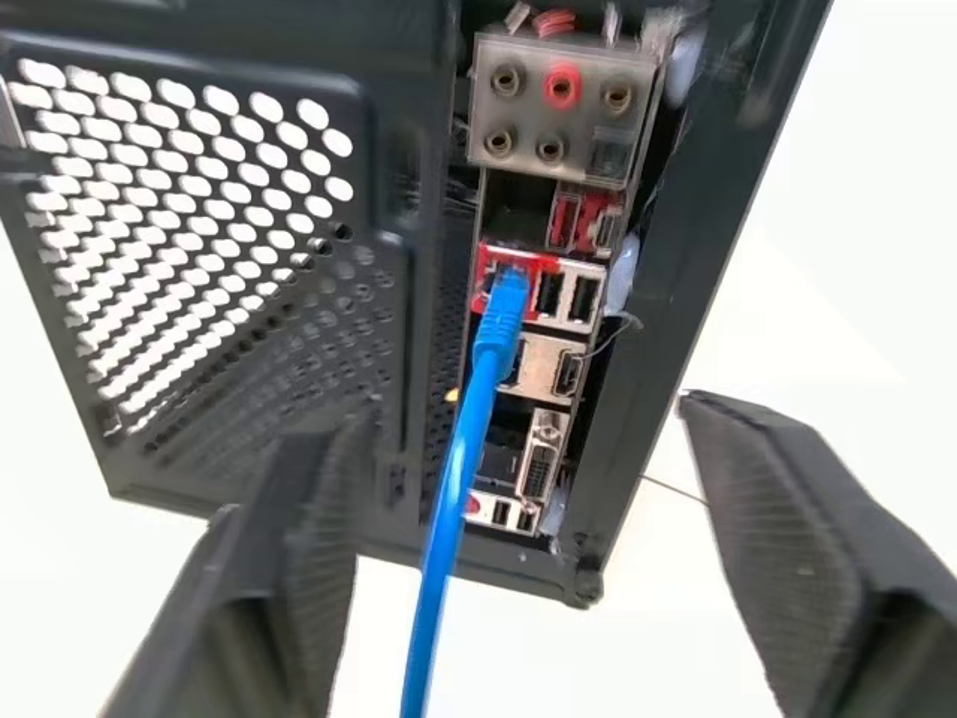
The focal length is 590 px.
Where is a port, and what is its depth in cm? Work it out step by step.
Location: (586, 287)
Edge pixels: (578, 322), (589, 279)
Span in pixels = √((589 - 578)² + (322 - 279)²) = 44 px
Physical span ≈ 1.2 cm
Depth = focal length × physical span / span in pixels = 590 × 1.2 / 44 = 16.1 cm
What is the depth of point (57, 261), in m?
0.160
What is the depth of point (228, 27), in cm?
12.0
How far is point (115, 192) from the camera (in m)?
0.145
